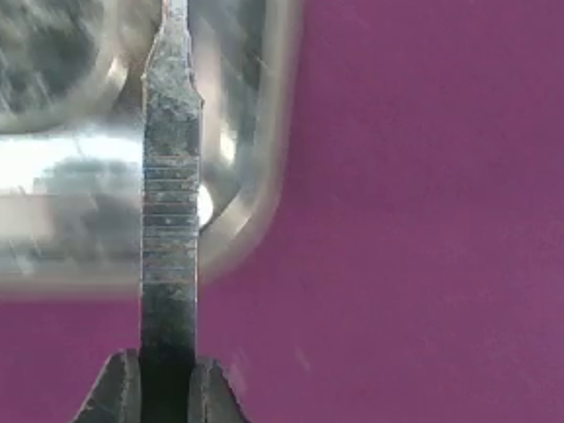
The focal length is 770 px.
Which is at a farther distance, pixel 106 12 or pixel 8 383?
pixel 8 383

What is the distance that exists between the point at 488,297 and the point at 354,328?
0.039m

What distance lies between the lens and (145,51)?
7.12 inches

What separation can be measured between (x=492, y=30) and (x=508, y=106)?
0.065ft

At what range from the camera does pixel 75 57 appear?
17.8 cm

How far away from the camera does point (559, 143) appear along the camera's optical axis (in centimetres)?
21.2

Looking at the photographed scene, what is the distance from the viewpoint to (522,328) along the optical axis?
23.1cm

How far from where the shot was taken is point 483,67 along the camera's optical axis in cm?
20.0

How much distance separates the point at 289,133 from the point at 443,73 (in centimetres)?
4.0

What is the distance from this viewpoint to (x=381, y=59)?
0.194 meters

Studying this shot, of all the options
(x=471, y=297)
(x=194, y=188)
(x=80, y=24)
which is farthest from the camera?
(x=471, y=297)

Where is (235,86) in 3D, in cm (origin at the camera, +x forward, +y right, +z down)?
(18.8, -1.2, -3.0)

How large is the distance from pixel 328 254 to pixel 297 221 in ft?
0.044

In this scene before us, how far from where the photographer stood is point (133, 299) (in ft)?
0.665

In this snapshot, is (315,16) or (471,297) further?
(471,297)

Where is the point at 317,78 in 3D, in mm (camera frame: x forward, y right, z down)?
(192, 8, -32)

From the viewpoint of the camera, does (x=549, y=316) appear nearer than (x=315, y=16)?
No

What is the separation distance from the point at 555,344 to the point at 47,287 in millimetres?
148

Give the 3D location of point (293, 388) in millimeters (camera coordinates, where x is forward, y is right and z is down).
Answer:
(223, 3, 52)

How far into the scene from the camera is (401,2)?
0.623ft

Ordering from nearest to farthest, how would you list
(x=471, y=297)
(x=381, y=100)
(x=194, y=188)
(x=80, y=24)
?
1. (x=194, y=188)
2. (x=80, y=24)
3. (x=381, y=100)
4. (x=471, y=297)

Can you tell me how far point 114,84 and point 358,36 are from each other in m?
0.059

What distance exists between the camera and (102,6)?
0.575ft
